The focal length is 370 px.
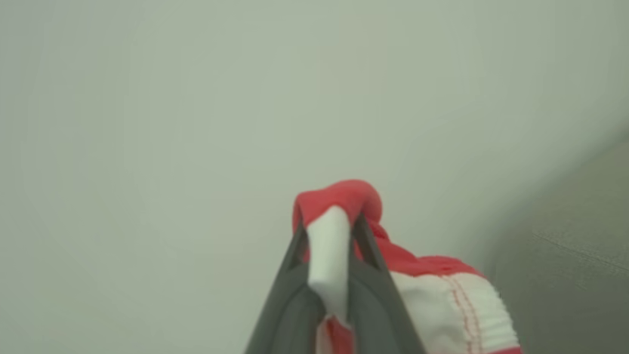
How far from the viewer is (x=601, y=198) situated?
505 mm

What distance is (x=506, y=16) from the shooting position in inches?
22.76

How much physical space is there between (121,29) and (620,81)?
987 millimetres

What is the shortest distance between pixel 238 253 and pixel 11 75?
293 mm

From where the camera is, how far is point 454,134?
1.943 feet

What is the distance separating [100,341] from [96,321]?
0.088ft

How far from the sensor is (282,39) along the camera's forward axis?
1.414ft

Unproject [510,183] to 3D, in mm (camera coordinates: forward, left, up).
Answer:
(686, -377, -14)

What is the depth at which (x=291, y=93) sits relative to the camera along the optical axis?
45.3 centimetres

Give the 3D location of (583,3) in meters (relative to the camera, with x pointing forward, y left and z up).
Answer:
(0.655, -0.520, 0.337)

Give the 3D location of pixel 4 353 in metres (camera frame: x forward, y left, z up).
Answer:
(0.385, 0.316, -0.180)

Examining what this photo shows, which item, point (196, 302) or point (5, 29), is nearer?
point (5, 29)

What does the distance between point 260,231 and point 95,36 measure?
0.911 feet

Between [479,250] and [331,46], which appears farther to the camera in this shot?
[479,250]

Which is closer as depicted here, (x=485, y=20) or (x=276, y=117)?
(x=276, y=117)

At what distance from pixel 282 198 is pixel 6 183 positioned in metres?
0.280

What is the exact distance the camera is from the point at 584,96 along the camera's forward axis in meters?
0.729

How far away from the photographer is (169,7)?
371mm

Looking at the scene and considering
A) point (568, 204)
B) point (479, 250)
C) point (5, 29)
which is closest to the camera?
point (5, 29)

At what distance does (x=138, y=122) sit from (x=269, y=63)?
156 mm

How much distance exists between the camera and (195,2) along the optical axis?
380 mm

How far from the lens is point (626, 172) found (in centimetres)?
54.3

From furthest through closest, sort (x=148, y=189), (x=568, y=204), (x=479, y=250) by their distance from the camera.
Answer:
(x=479, y=250), (x=568, y=204), (x=148, y=189)
